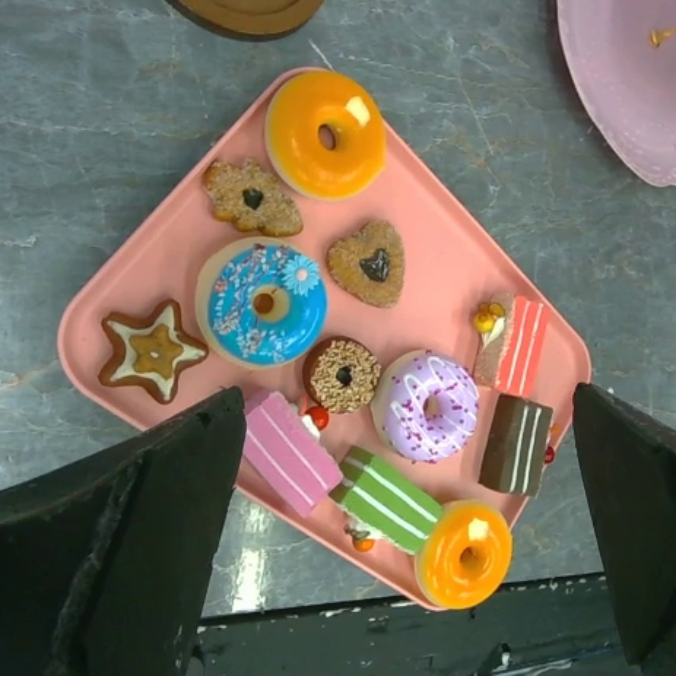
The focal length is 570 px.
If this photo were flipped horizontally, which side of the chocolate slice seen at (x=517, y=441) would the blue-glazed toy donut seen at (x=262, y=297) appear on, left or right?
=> Right.
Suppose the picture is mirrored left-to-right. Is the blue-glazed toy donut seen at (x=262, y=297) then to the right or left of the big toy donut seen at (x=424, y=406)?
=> Right.
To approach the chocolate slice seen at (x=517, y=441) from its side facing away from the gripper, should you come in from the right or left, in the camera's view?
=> Right.
